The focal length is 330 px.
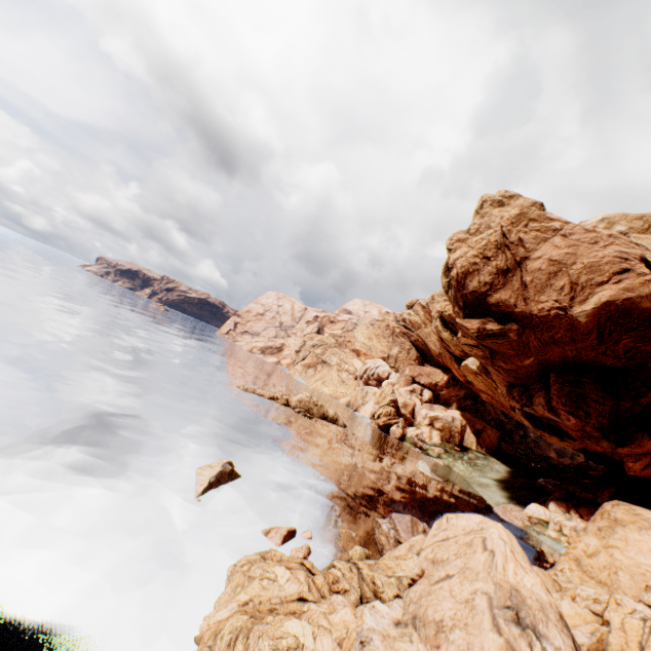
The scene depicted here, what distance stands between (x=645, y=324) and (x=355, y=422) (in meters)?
41.3

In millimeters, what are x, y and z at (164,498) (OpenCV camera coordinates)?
(-6922, 7479, 14167)

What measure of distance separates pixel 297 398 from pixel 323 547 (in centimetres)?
3181

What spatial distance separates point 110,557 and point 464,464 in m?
57.5

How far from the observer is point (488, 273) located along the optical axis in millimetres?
36527

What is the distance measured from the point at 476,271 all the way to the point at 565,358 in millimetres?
13146

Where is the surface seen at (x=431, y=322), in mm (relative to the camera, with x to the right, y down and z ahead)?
(24750, -507, 76360)

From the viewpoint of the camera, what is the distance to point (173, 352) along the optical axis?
49.5m

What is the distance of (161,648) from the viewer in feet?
27.0

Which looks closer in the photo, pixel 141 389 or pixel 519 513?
pixel 141 389

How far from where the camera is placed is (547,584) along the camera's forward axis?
9.09 m

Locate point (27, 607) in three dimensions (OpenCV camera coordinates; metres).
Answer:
(-7.12, 6.74, 7.85)

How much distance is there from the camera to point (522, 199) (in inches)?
1853

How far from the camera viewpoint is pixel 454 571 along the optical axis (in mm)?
7679

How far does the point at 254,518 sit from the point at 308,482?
7715mm

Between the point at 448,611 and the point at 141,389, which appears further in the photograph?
the point at 141,389

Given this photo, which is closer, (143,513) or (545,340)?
(143,513)

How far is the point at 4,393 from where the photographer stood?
1710 centimetres

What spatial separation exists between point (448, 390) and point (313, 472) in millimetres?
56078

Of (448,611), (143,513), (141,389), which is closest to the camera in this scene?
(448,611)

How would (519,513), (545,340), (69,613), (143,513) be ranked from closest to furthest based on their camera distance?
1. (69,613)
2. (143,513)
3. (545,340)
4. (519,513)

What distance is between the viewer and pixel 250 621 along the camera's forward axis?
24.9ft

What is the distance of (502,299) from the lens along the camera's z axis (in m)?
35.2
